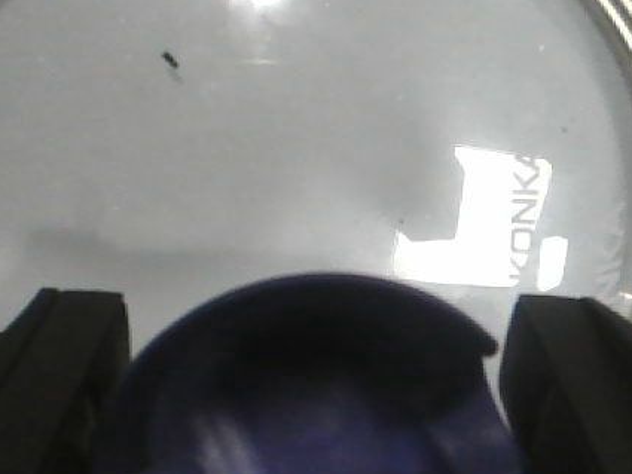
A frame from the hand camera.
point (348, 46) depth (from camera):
138 millimetres
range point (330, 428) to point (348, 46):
71 millimetres
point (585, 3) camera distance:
140 millimetres
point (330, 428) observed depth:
107 millimetres
